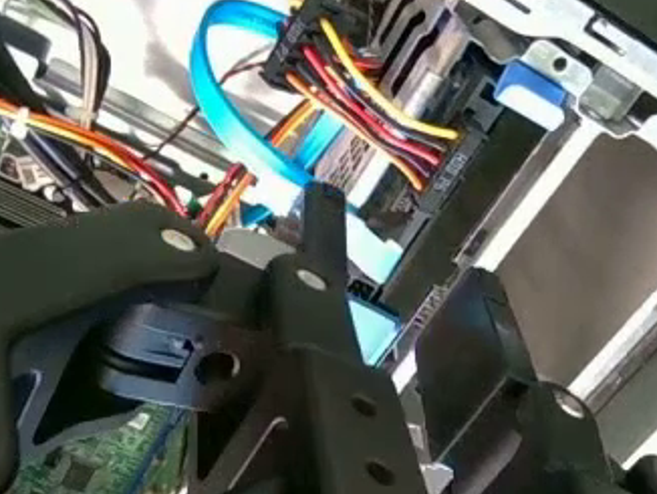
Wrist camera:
Question: Is the spot at pixel (x=573, y=468) more in the foreground than the spot at pixel (x=619, y=414)?
Answer: Yep.

Question: Distance of the spot at pixel (x=448, y=156) from the lens? Measure in centimetres. Answer in a sentence.
Answer: From the lens, the spot at pixel (x=448, y=156) is about 19.2 centimetres away.

Question: please estimate depth for the spot at pixel (x=389, y=382)
Measure in centimetres. Answer in a sentence.
Answer: The range from the camera to the spot at pixel (x=389, y=382) is 9.9 centimetres.

Question: Say which is more distant from the camera: the spot at pixel (x=387, y=428) or the spot at pixel (x=655, y=81). Answer in a sentence.
Answer: Between the spot at pixel (x=387, y=428) and the spot at pixel (x=655, y=81), the object deeper in the scene is the spot at pixel (x=655, y=81).

Question: From the camera, how far is the spot at pixel (x=357, y=77)? Measure in centimetres. Answer in a sentence.
Answer: The camera sees the spot at pixel (x=357, y=77) at a depth of 19.3 centimetres.

